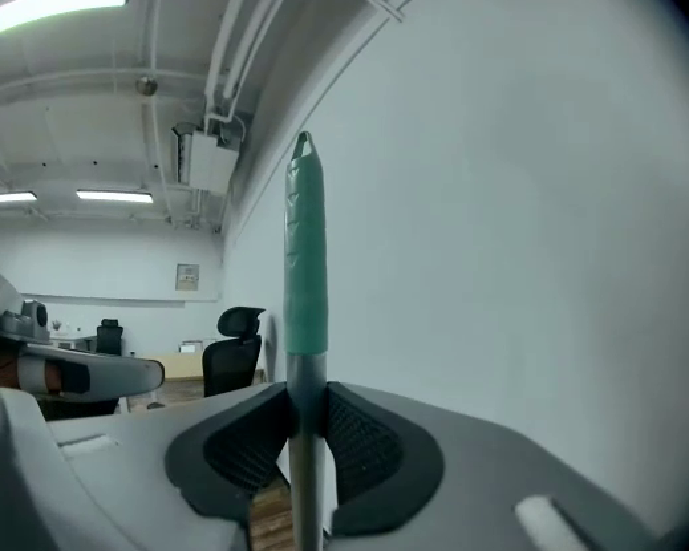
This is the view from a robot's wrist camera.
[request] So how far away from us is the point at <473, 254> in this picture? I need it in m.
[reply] 0.376 meters
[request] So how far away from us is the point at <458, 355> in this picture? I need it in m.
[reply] 0.381 meters
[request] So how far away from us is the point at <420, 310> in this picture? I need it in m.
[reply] 0.463 meters
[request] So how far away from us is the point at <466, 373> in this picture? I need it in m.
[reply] 0.361 meters
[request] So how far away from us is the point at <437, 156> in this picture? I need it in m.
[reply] 0.430 meters
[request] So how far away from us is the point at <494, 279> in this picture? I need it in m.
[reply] 0.341 meters
